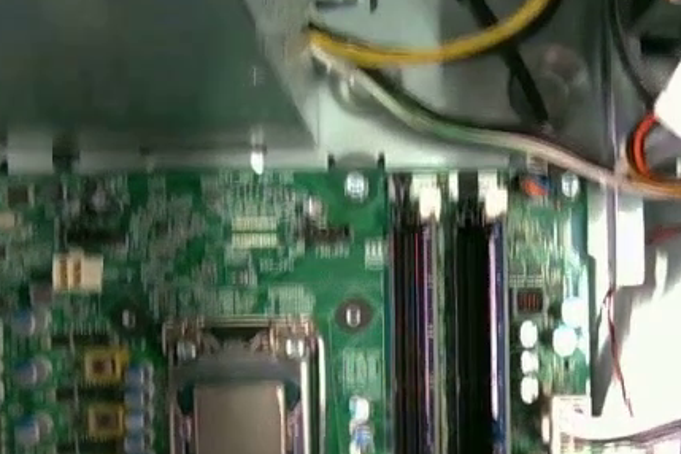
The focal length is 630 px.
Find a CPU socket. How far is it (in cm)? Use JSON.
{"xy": [243, 375], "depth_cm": 20.7}
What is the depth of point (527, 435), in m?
0.21
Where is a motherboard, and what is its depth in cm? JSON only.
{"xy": [145, 423], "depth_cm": 20.7}
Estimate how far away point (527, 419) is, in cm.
20.6
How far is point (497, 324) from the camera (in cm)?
19.7
